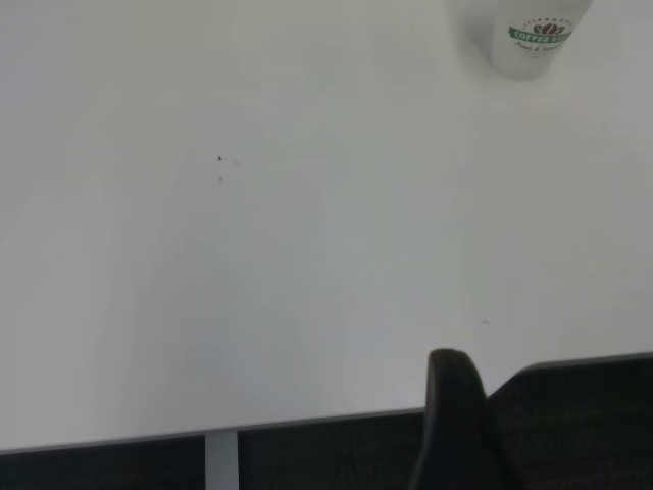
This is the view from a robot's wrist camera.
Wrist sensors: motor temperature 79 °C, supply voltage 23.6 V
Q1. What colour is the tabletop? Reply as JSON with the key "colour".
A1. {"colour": "white"}

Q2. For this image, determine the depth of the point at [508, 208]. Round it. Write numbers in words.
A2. twenty-two inches

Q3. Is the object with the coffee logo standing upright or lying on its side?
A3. Standing upright

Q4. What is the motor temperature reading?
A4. 79 °C

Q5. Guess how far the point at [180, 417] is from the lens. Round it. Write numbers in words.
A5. eighteen inches

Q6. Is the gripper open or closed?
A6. I can't tell for sure, because only one dark finger-like part is clearly visible at the bottom edge.

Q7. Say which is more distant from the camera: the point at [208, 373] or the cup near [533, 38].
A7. the cup near [533, 38]

